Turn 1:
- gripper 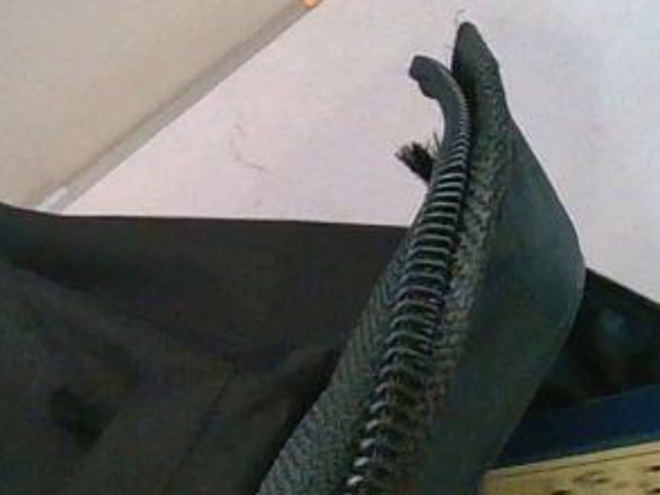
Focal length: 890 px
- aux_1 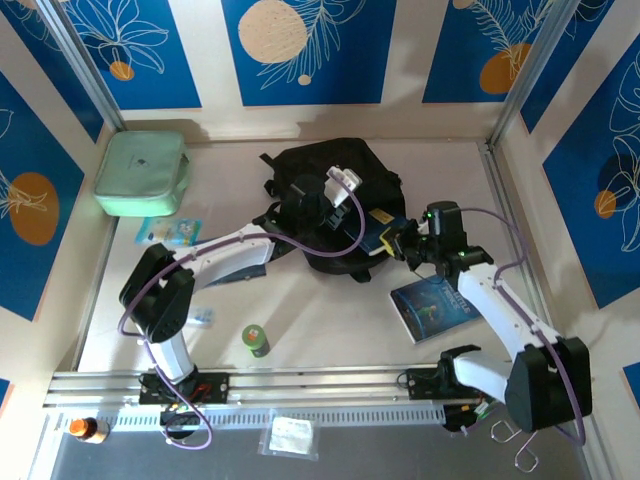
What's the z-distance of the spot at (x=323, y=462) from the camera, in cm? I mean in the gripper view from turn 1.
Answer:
Approx. 7.7 cm.
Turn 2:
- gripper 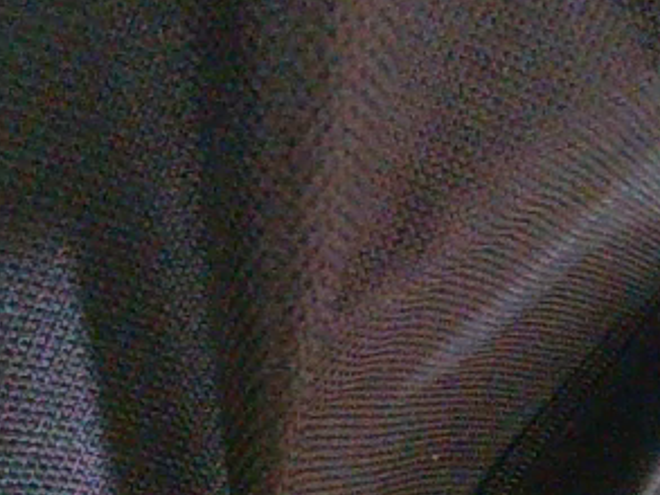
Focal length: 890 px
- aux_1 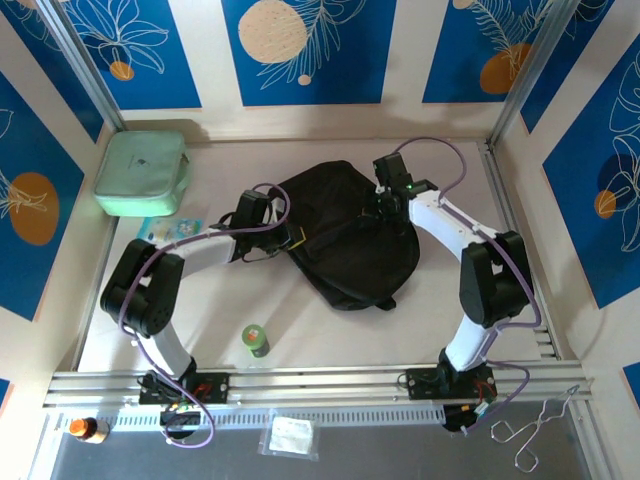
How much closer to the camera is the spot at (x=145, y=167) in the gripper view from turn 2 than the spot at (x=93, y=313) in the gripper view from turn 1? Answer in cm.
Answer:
24.4 cm.
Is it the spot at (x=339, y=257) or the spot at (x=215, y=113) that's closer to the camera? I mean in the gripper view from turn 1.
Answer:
The spot at (x=339, y=257).
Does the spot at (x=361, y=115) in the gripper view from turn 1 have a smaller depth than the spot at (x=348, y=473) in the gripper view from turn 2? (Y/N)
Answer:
N.
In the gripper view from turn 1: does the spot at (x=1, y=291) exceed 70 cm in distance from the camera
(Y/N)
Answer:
N.
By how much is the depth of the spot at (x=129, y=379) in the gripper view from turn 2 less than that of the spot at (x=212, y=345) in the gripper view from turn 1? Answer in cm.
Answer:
23.9 cm.
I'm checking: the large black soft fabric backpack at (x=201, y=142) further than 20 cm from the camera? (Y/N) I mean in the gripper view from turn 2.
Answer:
N.
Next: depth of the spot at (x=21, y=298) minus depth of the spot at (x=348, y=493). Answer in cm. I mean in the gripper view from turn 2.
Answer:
Approx. -3.6 cm.
